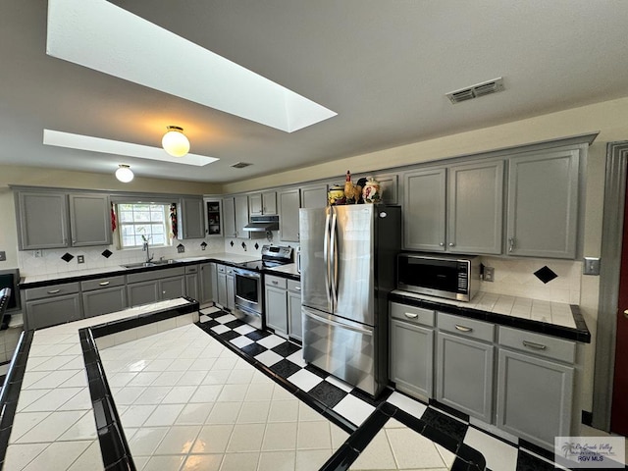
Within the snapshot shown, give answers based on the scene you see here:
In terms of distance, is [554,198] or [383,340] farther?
[383,340]

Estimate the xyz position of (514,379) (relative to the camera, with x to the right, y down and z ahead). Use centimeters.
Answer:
(139, 99, 179)

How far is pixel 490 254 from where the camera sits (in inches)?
82.0

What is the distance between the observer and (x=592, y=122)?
1868mm

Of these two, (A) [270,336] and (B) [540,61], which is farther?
(A) [270,336]

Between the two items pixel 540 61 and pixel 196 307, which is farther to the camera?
pixel 196 307

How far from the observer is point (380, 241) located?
89.7 inches

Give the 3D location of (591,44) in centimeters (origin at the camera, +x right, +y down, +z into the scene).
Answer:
(129, -89, 121)

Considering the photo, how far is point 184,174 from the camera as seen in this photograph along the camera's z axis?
4.23m

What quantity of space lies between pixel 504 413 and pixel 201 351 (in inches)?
82.8

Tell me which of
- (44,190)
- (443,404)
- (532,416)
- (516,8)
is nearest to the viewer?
(516,8)

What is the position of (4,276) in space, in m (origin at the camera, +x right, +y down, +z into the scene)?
(-3.78, 0.50, 3.17)

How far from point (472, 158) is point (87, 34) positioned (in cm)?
256

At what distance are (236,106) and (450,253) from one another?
2.17m

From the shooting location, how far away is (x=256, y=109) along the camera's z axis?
2.02m

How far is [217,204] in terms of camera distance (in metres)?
5.14

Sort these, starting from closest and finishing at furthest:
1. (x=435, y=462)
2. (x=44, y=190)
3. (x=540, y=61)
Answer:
(x=435, y=462) → (x=540, y=61) → (x=44, y=190)

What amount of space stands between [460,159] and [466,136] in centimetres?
41

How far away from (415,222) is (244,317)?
2.92m

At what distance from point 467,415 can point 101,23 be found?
3.44 meters

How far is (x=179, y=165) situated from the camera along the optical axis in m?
3.54

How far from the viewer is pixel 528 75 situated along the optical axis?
4.77 feet

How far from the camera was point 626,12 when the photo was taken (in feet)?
3.35
